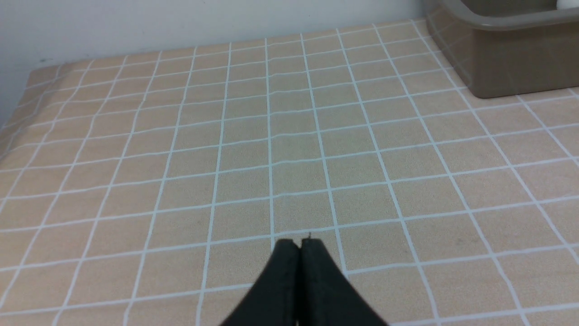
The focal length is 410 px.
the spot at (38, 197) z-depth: 36.0 centimetres
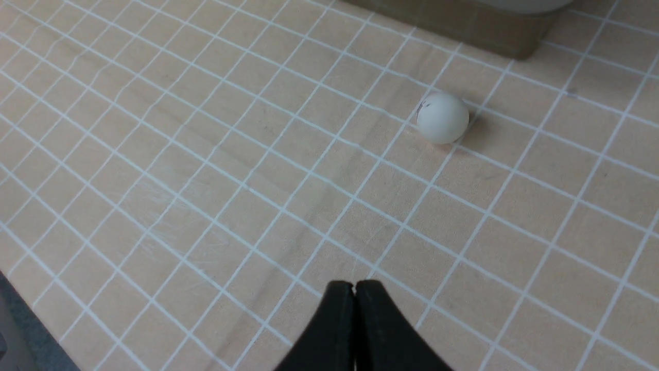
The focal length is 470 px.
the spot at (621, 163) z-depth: 33.7 centimetres
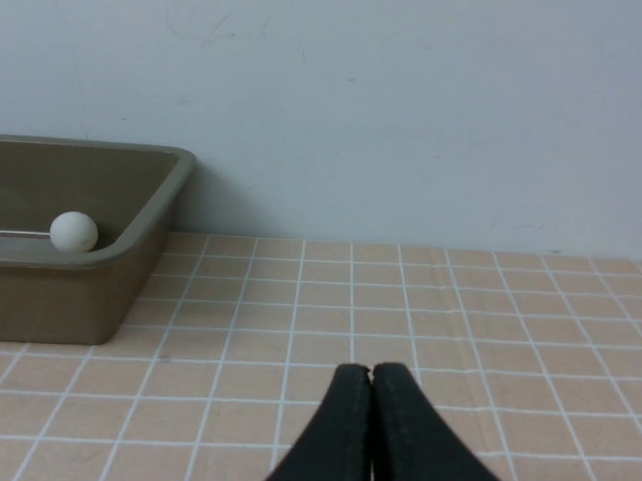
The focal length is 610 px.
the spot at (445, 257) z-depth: 59.2 centimetres
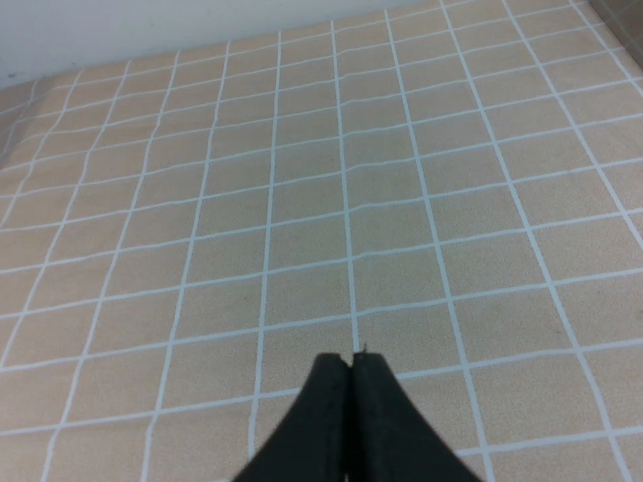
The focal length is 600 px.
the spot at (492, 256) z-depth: 29.4 centimetres
